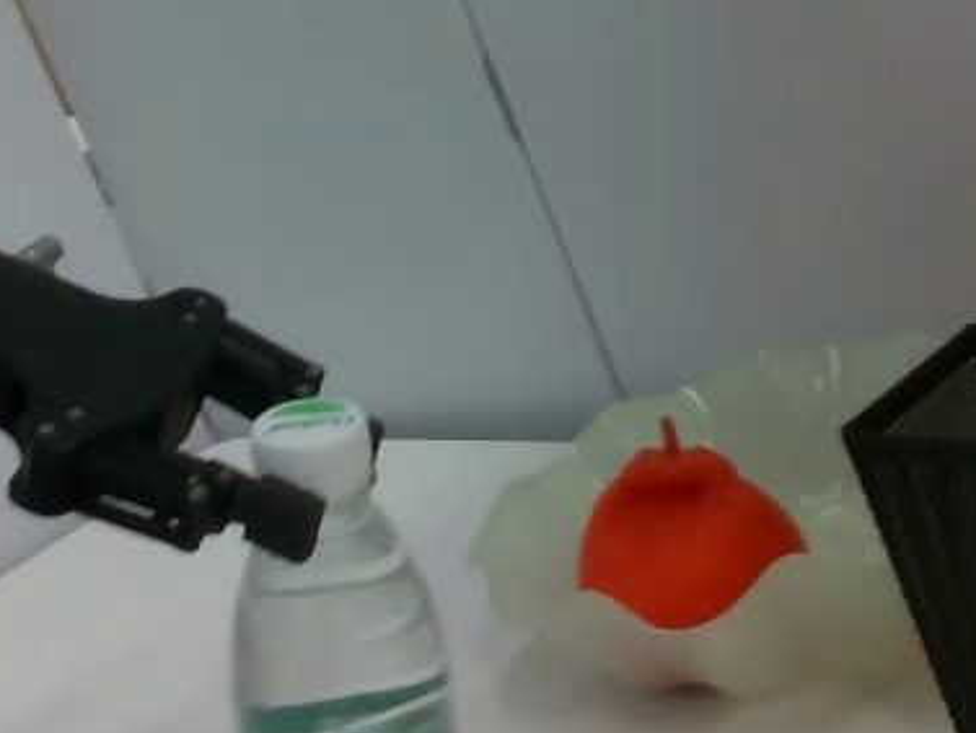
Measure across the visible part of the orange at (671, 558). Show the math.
Physical size: about 6.2 cm
Endpoints: (629, 609), (741, 477)
Apparent size = sqrt((741 - 629)^2 + (609 - 477)^2) = 173 px
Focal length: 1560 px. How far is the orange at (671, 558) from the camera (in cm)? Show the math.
Depth = focal length * physical size / apparent size = 1560 * 6.2 / 173 = 55.9 cm
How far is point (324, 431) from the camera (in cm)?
46.9
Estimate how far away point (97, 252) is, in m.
1.109
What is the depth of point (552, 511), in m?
0.648
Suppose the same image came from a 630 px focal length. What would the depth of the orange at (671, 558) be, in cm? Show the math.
Depth = focal length * physical size / apparent size = 630 * 6.2 / 173 = 22.6 cm
